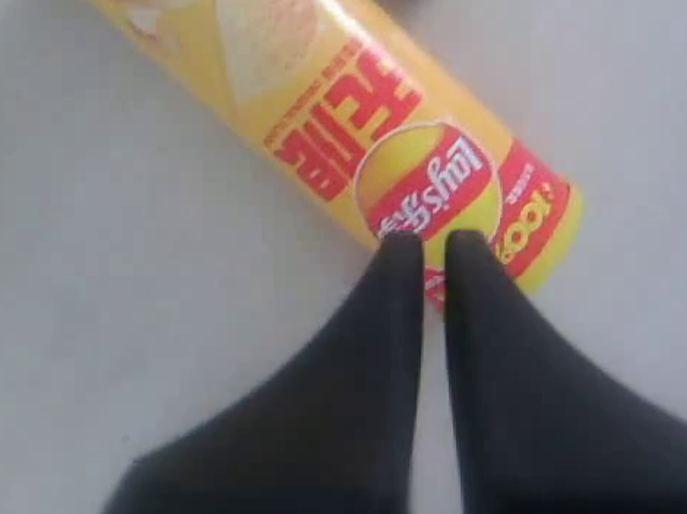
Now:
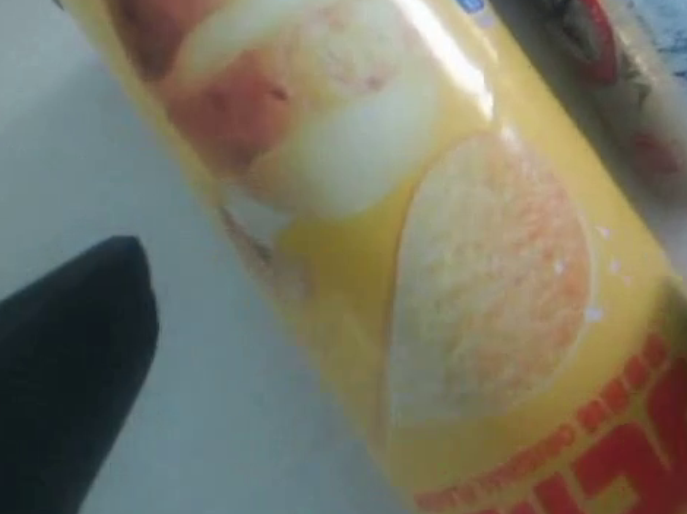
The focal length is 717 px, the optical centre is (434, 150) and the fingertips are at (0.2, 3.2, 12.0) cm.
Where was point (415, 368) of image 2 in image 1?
[239, 70]
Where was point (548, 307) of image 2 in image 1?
[297, 26]
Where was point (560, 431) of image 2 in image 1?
[315, 82]
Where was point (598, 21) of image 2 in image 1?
out of view
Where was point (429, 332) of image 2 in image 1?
[240, 50]
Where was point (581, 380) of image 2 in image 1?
[320, 57]
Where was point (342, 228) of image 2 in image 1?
[185, 10]
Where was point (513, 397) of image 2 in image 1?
[290, 71]
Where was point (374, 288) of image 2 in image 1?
[209, 36]
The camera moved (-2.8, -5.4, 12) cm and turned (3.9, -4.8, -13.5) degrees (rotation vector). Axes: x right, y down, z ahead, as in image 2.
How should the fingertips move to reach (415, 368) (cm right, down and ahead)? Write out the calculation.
Same point in image 1: (239, 70)
Lens distortion: small
Without the rotation = (239, 70) rotated by (-3.9, 4.8, 13.5) degrees = (320, 84)
Parallax in y = 84 − 368 = -284 px
Pixels from centre = 84 − 150 = -66 px
Depth = (focal length × move down − pixels from centre × move ahead) ÷ parallax = (717 × (-5.4) − (-66) × 12) ÷ (-284) = (-3871.8 − (-792)) ÷ (-284) = -3079.8 ÷ (-284) = 10.8 cm
Right of the camera = (x − centre x) × depth ÷ focal length = (415 − 434) × 10.8 ÷ 717 = -0.3 cm
Down from the camera = (y − centre y) × depth ÷ focal length = (368 − 150) × 10.8 ÷ 717 = 3.3 cm
Offset = (right, down, depth) − fingertips = (-0.3, 3.3, 10.8) − (0.2, 3.2, 12.0) = (-0.5, 0.1, -1.2) cm
Between the fingers? yes
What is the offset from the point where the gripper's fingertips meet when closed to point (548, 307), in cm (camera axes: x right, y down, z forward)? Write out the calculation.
Same point in image 1: (297, 26)
Lens distortion: small
Without the rotation = (297, 26) rotated by (-3.9, 4.8, 13.5) degrees = (385, 56)
Parallax in y = 56 − 307 = -251 px
Pixels from centre = 56 − 150 = -94 px
Depth = (focal length × move down − pixels from centre × move ahead) ÷ parallax = (717 × (-5.4) − (-94) × 12) ÷ (-251) = (-3871.8 − (-1128)) ÷ (-251) = -2743.8 ÷ (-251) = 10.9 cm
Right of the camera = (x − centre x) × depth ÷ focal length = (548 − 434) × 10.9 ÷ 717 = 1.7 cm
Down from the camera = (y − centre y) × depth ÷ focal length = (307 − 150) × 10.9 ÷ 717 = 2.4 cm
Offset = (right, down, depth) − fingertips = (1.7, 2.4, 10.9) − (0.2, 3.2, 12.0) = (1.5, -0.8, -1.1) cm
Between the fingers? maybe
